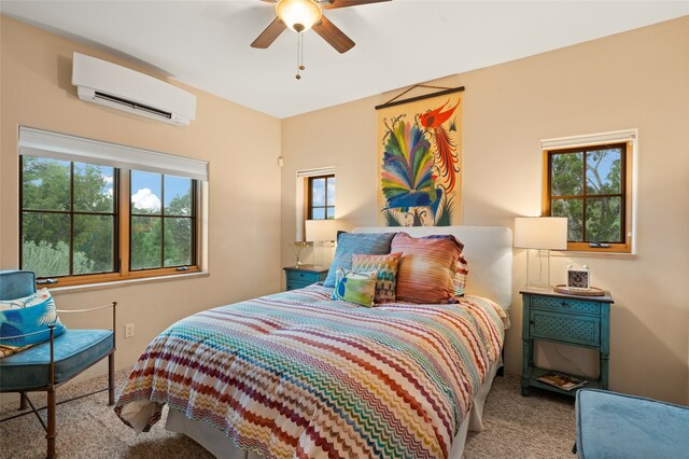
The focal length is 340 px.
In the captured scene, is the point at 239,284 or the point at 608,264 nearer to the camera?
the point at 608,264

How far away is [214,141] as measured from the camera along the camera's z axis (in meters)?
3.58

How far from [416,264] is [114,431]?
212 centimetres

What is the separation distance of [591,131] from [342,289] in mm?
2197

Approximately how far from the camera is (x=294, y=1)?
70.1 inches

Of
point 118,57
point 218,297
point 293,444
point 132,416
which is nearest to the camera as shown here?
point 293,444

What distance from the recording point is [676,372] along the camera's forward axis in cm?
224

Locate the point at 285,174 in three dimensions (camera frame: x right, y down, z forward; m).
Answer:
(-0.75, -0.71, 4.32)

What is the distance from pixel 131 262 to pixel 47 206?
2.45 feet

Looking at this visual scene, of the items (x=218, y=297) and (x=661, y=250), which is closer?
(x=661, y=250)

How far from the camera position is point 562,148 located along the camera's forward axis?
2695 millimetres

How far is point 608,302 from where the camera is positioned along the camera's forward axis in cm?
215

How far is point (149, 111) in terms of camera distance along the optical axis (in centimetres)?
290

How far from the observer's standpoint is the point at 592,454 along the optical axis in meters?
1.05

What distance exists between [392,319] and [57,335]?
82.4 inches

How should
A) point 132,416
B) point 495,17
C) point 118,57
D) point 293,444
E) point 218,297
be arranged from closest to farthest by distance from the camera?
point 293,444
point 132,416
point 495,17
point 118,57
point 218,297

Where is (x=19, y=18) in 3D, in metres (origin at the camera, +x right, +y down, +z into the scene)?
(-2.20, -1.42, 2.29)

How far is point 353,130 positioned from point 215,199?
5.45ft

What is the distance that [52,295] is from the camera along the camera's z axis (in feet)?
8.10

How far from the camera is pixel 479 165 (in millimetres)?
3002

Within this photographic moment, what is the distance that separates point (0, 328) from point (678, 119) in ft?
14.2

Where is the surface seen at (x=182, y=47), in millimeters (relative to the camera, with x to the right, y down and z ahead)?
(-1270, -1422, 2650)

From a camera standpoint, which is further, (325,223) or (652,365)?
(325,223)
